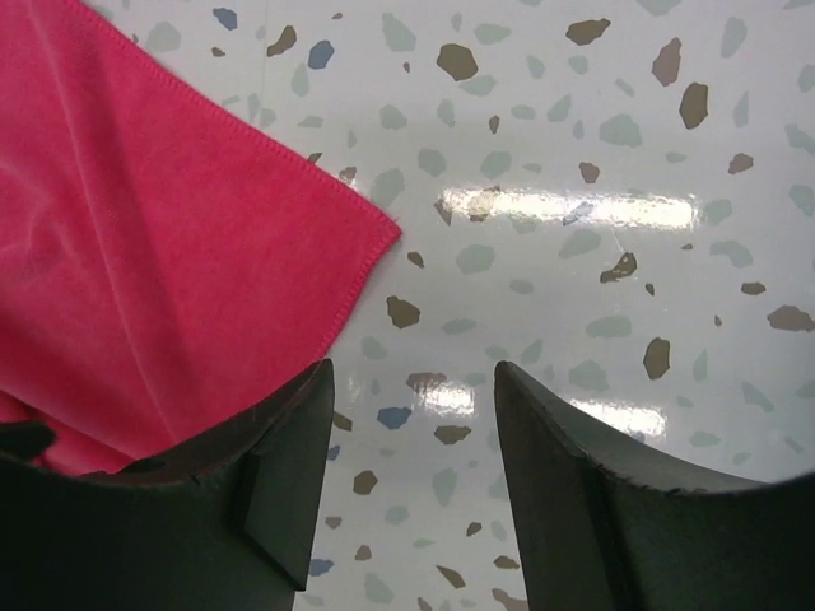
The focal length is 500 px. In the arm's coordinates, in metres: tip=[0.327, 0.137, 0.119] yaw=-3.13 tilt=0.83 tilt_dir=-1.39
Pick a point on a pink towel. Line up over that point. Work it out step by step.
Pink towel: pixel (185, 264)
Spot straight below the gripper: (455, 334)
Offset right in the picture ~ -0.151 m
Offset up in the picture ~ 0.037 m
Picture right, in the arm's axes = (cos(yaw), sin(yaw)) = (cos(-3.13), sin(-3.13)) = (-1.000, -0.012)
Picture up, in the arm's axes = (-sin(yaw), cos(yaw)) = (0.012, -1.000)
Move = offset right * picture right + offset up * picture up = -0.151 * (-1.000, -0.012) + 0.037 * (0.012, -1.000) = (0.151, -0.035) m
Goal = tip + move = (0.327, 0.137) + (0.151, -0.035) = (0.478, 0.102) m
Distance to move = sqrt(0.151**2 + (-0.035)**2) = 0.155 m
Lined up before moving (within 0.02 m)? 0.155 >= 0.02, so no
